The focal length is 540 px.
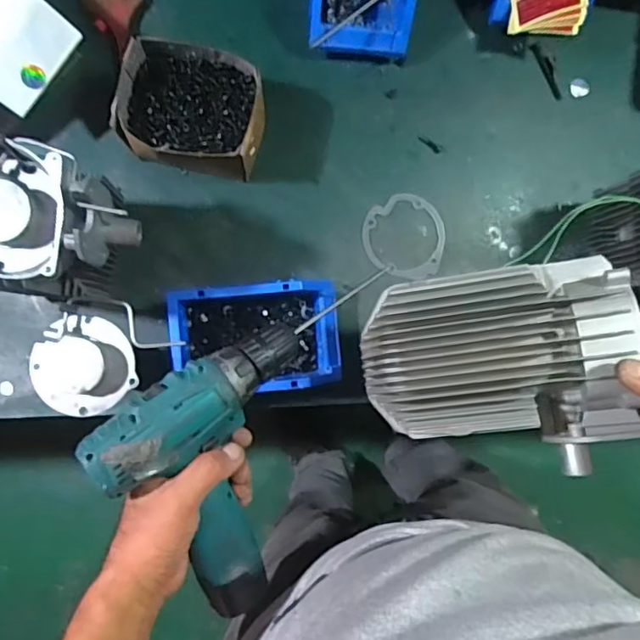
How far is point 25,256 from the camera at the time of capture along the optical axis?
0.469 meters

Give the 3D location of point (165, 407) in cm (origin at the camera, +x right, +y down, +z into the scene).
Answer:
(-11.3, 6.4, 39.7)

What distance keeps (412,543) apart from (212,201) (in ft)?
1.490

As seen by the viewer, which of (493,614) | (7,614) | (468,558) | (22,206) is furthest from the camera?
(7,614)

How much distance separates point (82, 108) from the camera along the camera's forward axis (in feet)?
2.069

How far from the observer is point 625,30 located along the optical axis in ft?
2.257

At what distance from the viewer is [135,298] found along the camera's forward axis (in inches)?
24.73

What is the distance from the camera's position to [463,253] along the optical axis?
0.664 meters

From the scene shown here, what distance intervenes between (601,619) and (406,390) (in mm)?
214

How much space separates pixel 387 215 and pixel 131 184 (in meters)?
0.302

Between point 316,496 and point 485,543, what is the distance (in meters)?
0.611

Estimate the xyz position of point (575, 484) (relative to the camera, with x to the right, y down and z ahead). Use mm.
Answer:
(666, 429, 1422)

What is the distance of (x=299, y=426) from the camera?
130.0cm

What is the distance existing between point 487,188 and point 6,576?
1476 mm

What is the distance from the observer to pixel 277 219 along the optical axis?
2.128 ft

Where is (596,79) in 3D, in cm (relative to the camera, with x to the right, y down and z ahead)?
(34.8, -30.3, 68.7)

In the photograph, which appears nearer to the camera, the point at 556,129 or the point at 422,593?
the point at 422,593

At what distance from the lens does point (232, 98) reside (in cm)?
59.2

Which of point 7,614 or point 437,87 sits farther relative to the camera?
point 7,614

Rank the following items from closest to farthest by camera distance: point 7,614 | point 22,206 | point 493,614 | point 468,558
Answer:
point 493,614
point 468,558
point 22,206
point 7,614

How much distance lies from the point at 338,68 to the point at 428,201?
0.197 metres

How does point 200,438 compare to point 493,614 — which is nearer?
point 493,614

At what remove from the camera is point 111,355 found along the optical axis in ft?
1.690
